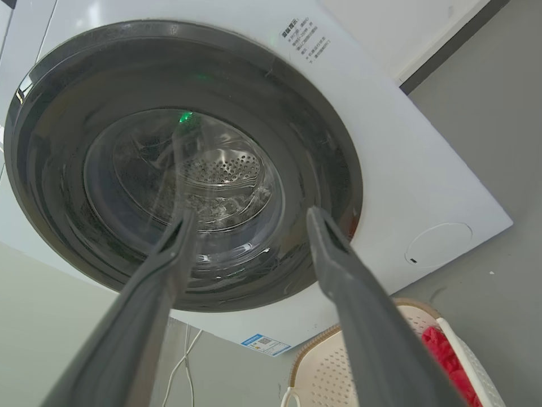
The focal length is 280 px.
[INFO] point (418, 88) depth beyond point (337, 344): 402 millimetres.
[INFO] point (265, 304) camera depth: 538 millimetres.
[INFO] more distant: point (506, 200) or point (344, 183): Point (506, 200).
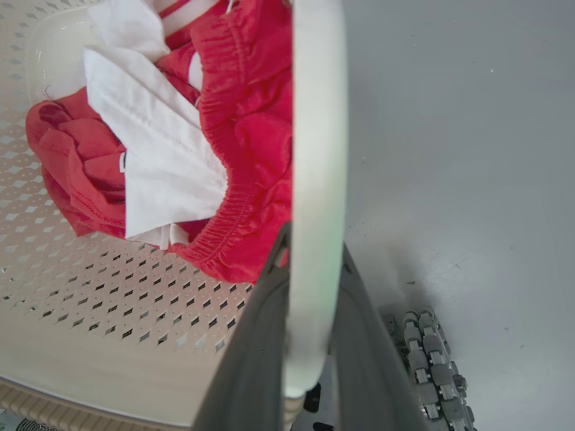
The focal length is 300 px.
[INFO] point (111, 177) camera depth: 198 millimetres.
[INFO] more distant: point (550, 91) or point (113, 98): Point (550, 91).
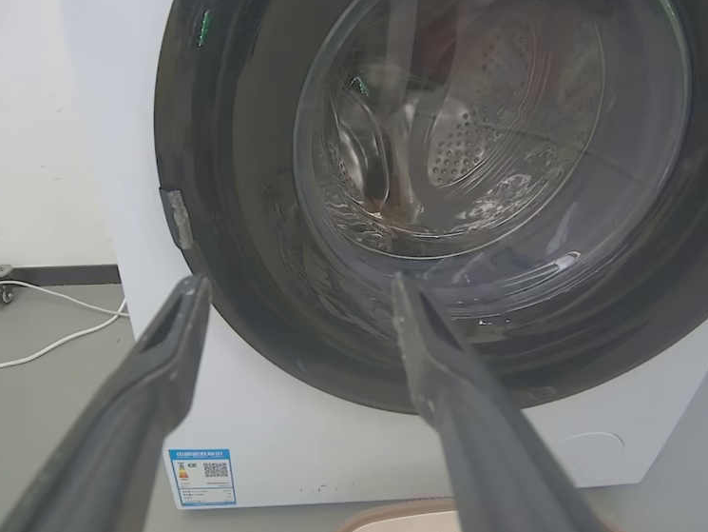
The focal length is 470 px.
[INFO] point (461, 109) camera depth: 415 millimetres.
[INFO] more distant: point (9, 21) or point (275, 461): Point (9, 21).
